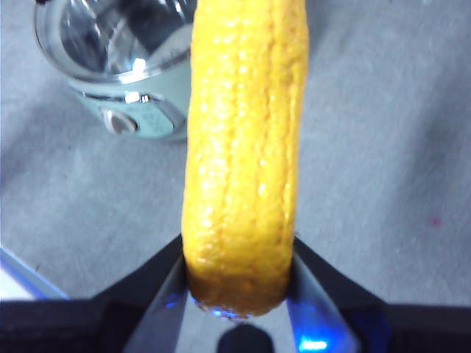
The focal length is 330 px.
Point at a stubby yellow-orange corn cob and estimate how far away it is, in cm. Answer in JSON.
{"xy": [249, 45], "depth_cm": 9.4}
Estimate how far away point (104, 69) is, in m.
0.41
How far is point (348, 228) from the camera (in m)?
0.34
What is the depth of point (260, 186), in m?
0.10
